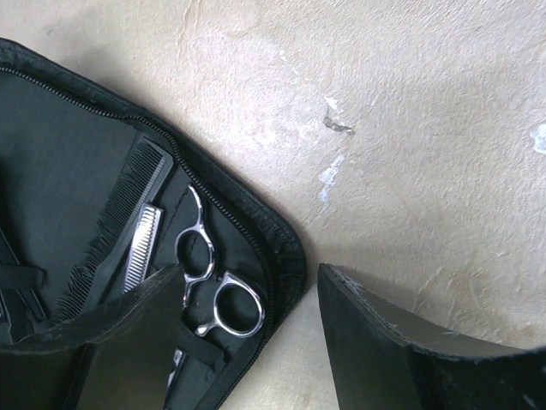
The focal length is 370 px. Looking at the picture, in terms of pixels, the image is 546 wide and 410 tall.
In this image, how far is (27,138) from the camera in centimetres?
18.3

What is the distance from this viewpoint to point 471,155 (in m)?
0.123

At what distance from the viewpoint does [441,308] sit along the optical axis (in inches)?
5.34

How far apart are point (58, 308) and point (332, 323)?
0.588 ft

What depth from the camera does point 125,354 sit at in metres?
0.077

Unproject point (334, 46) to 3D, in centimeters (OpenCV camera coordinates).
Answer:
(2.2, -5.7, 13.6)

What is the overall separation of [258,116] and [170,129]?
43 mm

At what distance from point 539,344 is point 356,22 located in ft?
0.405

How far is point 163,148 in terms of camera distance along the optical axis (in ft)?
0.548

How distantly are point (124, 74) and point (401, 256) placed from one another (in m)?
0.154

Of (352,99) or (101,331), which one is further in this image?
(352,99)

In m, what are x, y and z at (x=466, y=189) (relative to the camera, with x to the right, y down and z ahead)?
(0.064, -0.005, 0.125)

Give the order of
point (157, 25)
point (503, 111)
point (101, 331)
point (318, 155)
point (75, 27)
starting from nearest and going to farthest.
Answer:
point (101, 331), point (503, 111), point (318, 155), point (157, 25), point (75, 27)

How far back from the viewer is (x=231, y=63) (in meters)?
0.155

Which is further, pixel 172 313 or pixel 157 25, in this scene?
pixel 157 25

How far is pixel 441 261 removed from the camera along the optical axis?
0.436 feet

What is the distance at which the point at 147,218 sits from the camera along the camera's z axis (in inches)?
7.01

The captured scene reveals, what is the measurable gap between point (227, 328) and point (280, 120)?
3.72 inches

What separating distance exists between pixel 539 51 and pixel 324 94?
65 mm

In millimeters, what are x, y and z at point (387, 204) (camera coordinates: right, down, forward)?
(41, 0, 137)

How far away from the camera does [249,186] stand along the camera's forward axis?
0.162 m

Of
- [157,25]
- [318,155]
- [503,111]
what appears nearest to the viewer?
[503,111]

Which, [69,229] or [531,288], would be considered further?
[69,229]
